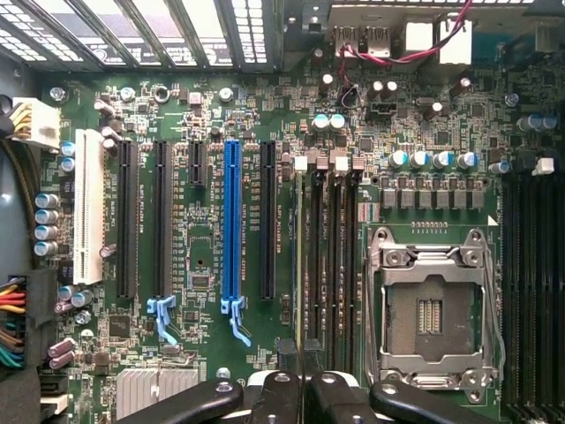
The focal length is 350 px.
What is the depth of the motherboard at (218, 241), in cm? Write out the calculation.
Real size ≈ 27.4 cm
Edges: (39, 242), (503, 240)
Size in pixels = √((503 - 39)² + (242 - 240)²) = 464 px
Distance from the camera = focal length × real size / size in pixels = 350 × 27.4 / 464 = 20.7 cm
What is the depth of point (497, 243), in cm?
20.9
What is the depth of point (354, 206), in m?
0.207
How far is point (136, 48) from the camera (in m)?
0.185
